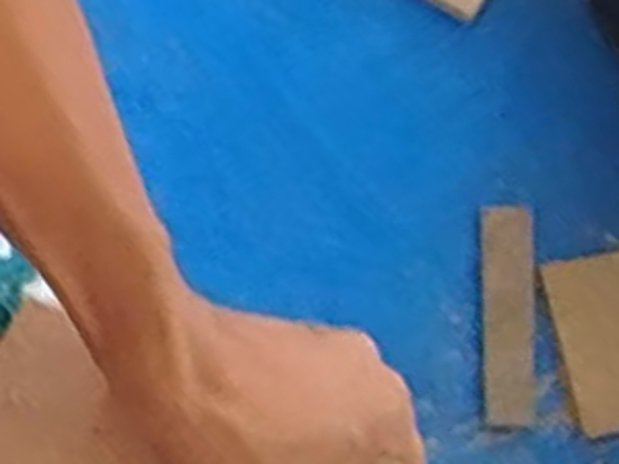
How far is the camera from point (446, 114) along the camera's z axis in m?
1.265

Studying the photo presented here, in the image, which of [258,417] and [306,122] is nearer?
[258,417]

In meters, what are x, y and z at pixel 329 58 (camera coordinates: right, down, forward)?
(0.021, -0.183, 1.278)

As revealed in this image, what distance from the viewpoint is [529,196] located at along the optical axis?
1247mm

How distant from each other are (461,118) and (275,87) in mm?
196

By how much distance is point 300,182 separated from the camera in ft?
4.110

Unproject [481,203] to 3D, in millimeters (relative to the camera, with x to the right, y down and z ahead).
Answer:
(176, -30, 1246)

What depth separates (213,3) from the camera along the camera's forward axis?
4.261 feet

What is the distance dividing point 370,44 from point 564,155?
23.3cm

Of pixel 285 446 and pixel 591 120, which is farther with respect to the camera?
pixel 591 120

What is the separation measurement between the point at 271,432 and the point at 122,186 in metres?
0.098

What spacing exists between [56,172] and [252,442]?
114 mm

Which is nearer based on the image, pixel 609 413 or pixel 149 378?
pixel 149 378

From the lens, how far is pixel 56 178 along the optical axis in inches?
13.16

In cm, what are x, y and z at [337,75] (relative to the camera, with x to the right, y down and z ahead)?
(2.9, -16.5, 127.4)

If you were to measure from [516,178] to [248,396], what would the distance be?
2.944 ft

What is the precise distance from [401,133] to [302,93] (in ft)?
0.365

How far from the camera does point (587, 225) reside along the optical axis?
4.029 ft

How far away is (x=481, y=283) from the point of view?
1.226 metres

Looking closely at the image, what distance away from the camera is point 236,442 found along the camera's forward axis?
385 mm

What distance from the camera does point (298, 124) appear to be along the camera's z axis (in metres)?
1.260
